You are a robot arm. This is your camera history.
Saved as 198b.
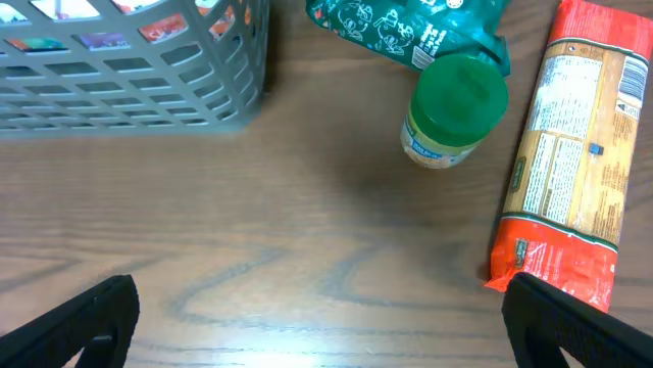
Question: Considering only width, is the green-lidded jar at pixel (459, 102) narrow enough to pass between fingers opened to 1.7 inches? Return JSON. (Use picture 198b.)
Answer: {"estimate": false}

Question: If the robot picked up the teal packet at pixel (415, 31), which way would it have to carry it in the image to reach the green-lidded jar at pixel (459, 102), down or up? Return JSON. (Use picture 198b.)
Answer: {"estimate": "down"}

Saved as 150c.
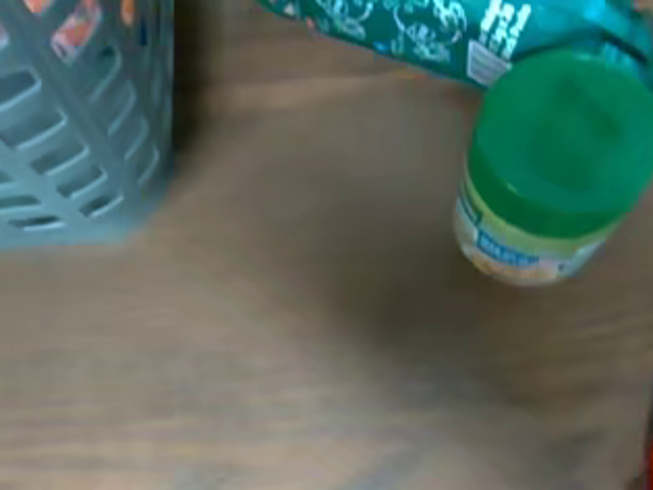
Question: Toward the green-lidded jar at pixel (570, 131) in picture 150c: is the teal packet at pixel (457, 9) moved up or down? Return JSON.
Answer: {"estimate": "down"}

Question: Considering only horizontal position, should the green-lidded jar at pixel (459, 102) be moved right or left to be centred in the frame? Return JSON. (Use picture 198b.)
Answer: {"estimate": "left"}

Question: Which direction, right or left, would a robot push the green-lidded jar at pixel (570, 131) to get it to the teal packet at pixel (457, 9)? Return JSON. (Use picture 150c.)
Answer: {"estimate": "left"}

